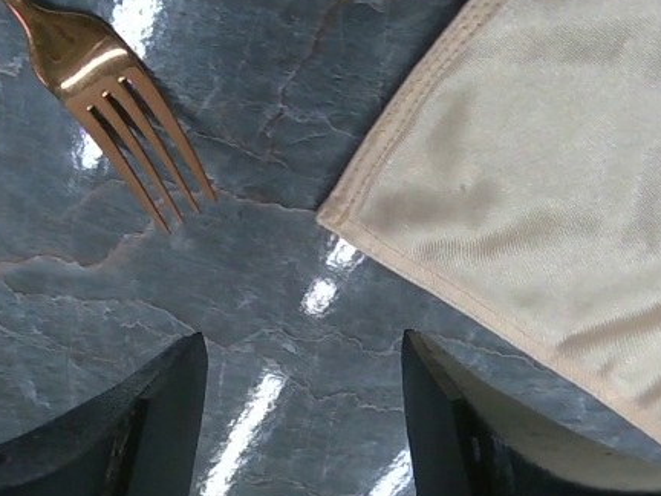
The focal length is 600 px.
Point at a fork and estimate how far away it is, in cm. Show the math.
Location: (83, 62)
Edges: (37, 74), (103, 21)
Apparent size = sqrt((103 - 37)^2 + (74 - 21)^2) = 85 px
Physical size: about 2.2 cm
Distance = focal length * physical size / apparent size = 600 * 2.2 / 85 = 15.5 cm
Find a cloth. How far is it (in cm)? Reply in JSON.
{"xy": [573, 173], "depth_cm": 17.6}
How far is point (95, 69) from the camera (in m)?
0.154
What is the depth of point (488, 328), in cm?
20.5
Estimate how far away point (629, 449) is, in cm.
23.9
